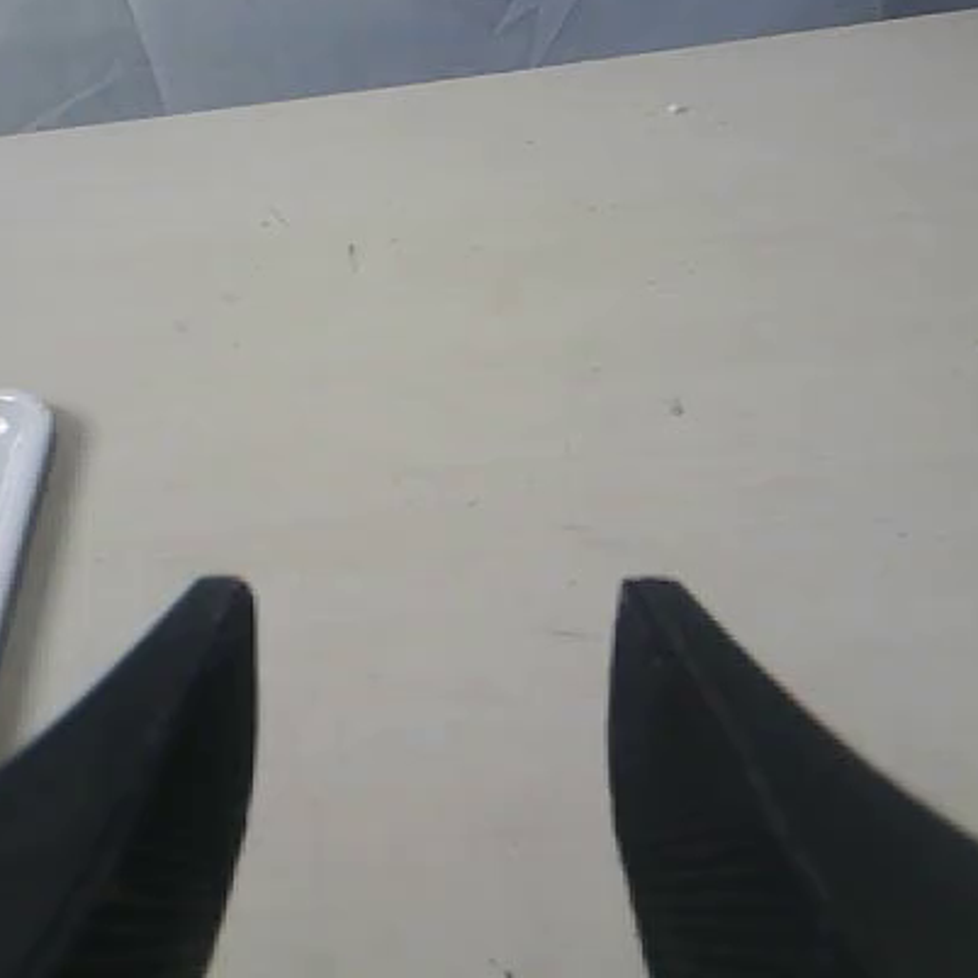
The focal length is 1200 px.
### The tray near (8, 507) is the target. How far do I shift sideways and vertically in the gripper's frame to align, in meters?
Left: 0.147 meters / down: 0.128 meters.

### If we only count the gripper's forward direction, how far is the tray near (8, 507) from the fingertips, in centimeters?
27.3 centimeters.

